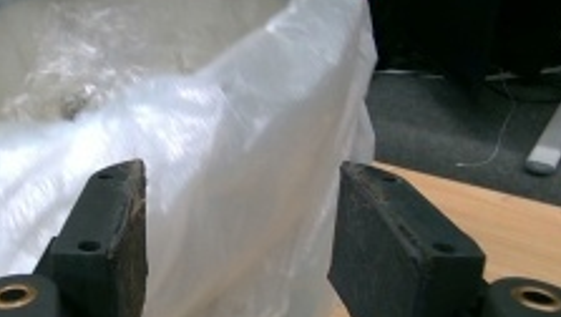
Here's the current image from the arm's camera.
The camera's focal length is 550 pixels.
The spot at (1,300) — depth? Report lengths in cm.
6.5 cm
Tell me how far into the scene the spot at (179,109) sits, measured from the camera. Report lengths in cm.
14.5 cm
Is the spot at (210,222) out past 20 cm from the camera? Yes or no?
no
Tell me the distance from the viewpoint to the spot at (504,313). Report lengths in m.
0.070 m
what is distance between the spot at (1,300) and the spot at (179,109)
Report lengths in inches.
3.4 in
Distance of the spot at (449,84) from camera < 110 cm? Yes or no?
no
